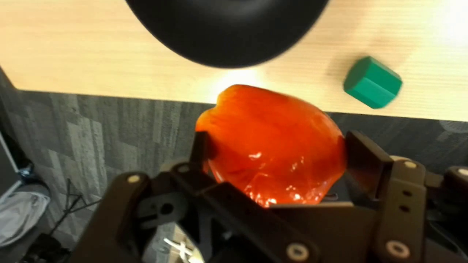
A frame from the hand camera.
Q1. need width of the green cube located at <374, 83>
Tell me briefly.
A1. Something like 5.4 cm.

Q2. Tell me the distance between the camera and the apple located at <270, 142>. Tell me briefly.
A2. Its depth is about 13.6 cm.

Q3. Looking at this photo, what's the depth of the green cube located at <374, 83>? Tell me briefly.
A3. Somewhere near 25.6 cm.

